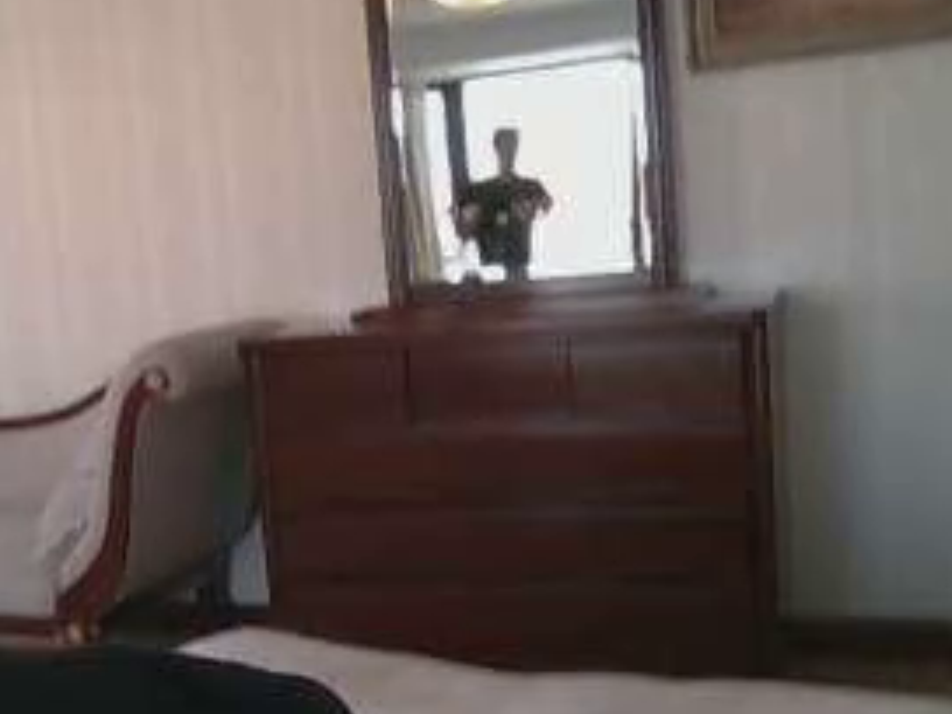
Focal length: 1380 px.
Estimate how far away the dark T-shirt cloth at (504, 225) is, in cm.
324.6
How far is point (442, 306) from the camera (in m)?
3.334
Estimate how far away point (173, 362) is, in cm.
294.4
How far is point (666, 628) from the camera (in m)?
2.875
